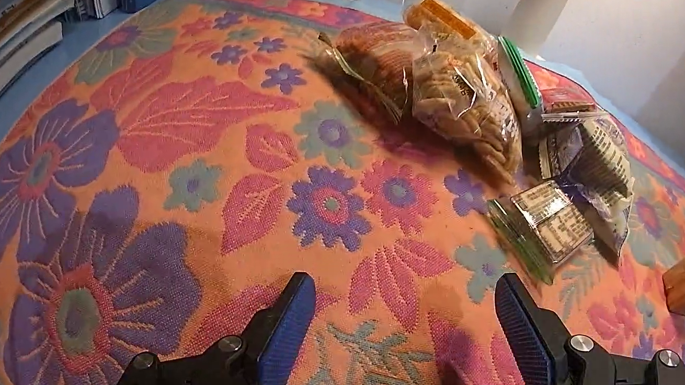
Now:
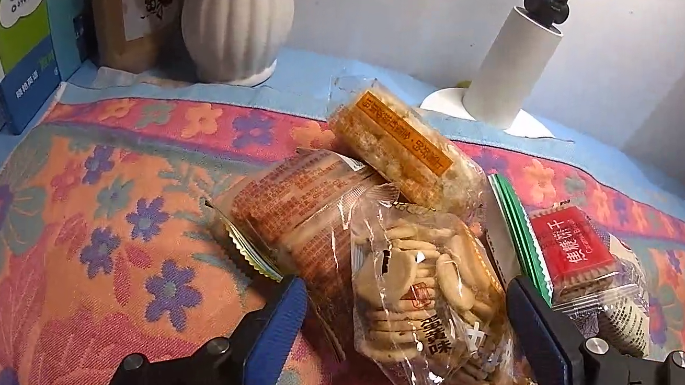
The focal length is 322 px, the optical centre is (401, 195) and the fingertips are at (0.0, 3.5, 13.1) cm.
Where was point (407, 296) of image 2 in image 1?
[448, 63]
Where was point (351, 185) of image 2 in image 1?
[416, 32]
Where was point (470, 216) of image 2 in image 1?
[486, 56]
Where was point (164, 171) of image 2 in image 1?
[285, 28]
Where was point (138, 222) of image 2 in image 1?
[263, 45]
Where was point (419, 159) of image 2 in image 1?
[456, 31]
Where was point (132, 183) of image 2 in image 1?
[258, 30]
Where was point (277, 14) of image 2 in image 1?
out of view
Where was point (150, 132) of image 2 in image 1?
[273, 9]
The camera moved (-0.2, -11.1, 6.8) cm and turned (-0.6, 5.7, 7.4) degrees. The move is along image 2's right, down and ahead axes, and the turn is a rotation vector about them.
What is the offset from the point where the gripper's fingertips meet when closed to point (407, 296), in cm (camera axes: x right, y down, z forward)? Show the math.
In image 1: (448, 63)
Lens distortion: too large to triangulate
Estimated depth ≈ 9.9 cm
Right of the camera ≈ 0.2 cm
Down from the camera ≈ 3.3 cm
From the fingertips = (right, down, depth) − fingertips = (0.2, 3.3, 9.9) − (0.0, 3.5, 13.1) = (0.2, -0.2, -3.2) cm
Is that point where the fingertips would close? maybe
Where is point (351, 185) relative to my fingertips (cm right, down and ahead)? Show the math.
In image 1: (416, 32)
Lens distortion: too large to triangulate
Estimated depth ≈ 14.1 cm
Right of the camera = (x − centre x) × depth ÷ focal length = (351 − 401) × 14.1 ÷ 322 = -2.2 cm
Down from the camera = (y − centre y) × depth ÷ focal length = (185 − 195) × 14.1 ÷ 322 = -0.4 cm
From the fingertips = (right, down, depth) − fingertips = (-2.2, -0.4, 14.1) − (0.0, 3.5, 13.1) = (-2.2, -3.9, 1.0) cm
Is that point where the fingertips would close? no
